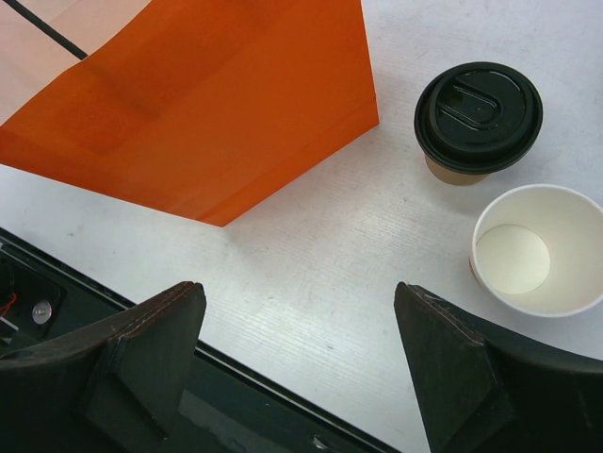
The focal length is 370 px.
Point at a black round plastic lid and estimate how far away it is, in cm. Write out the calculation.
Location: (478, 113)
Edge pixels: (478, 62), (478, 173)
Apparent size = 173 − 62 = 111 px
True size ≈ 8.3 cm
Distance from the camera = focal length × true size / apparent size = 370 × 8.3 / 111 = 27.7 cm
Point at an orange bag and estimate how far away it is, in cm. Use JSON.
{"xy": [212, 101], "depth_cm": 22.2}
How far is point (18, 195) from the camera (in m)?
0.516
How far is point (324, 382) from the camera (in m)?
0.365
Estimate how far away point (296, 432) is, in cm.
36.5
